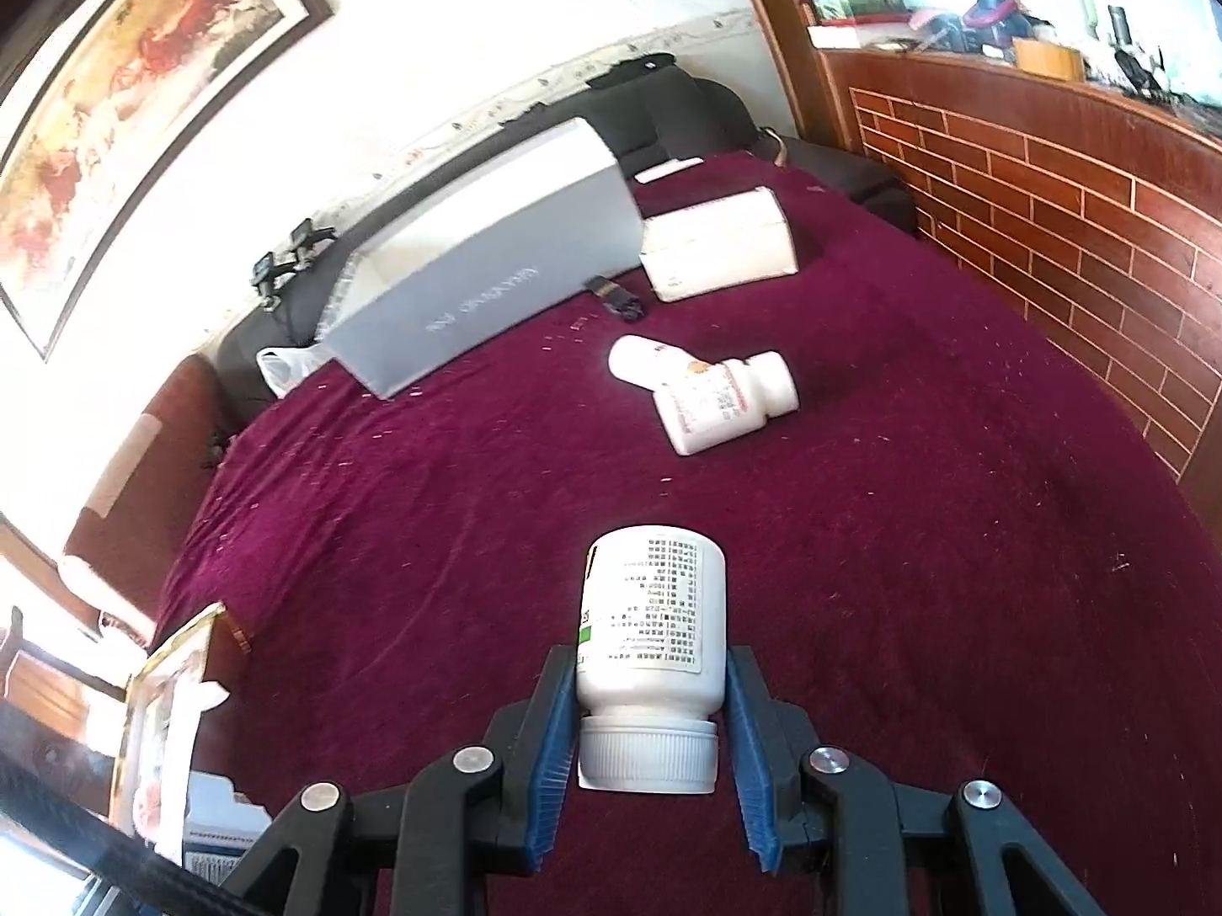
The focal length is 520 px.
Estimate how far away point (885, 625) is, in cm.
16.9
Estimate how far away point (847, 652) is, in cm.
17.0
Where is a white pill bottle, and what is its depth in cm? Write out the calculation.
Location: (653, 629)
Edge pixels: (645, 793), (659, 525)
Size in the image = √((659 - 645)² + (793 - 525)²) = 268 px
Physical size ≈ 5.6 cm
Depth = focal length × physical size / size in the image = 520 × 5.6 / 268 = 10.9 cm
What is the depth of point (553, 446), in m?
0.295
